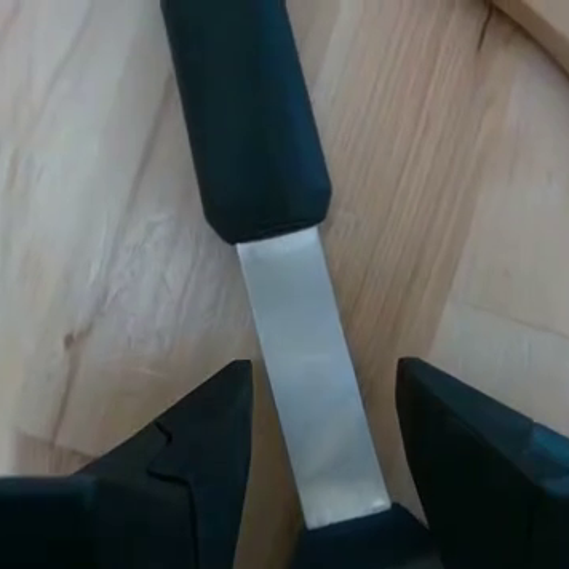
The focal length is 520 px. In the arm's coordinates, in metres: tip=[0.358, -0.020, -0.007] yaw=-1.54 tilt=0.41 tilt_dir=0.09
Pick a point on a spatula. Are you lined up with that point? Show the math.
Spatula: at (277, 254)
Going straight down, the gripper lands at: (329, 382)
Offset right in the picture: about -0.010 m
Offset up in the picture: about 0.027 m
Picture right, in the arm's axes = (cos(yaw), sin(yaw)) = (cos(-1.54), sin(-1.54)) = (0.031, -1.000)
Picture up, in the arm's axes = (-sin(yaw), cos(yaw)) = (1.000, 0.031)
Move = offset right * picture right + offset up * picture up = -0.010 * (0.031, -1.000) + 0.027 * (1.000, 0.031) = (0.027, 0.011) m
Goal = tip + move = (0.358, -0.020) + (0.027, 0.011) = (0.385, -0.009) m
Length of the move = sqrt(0.027^2 + 0.011^2) = 0.029 m
Lined up (within 0.02 m)? 0.029 >= 0.02, so no
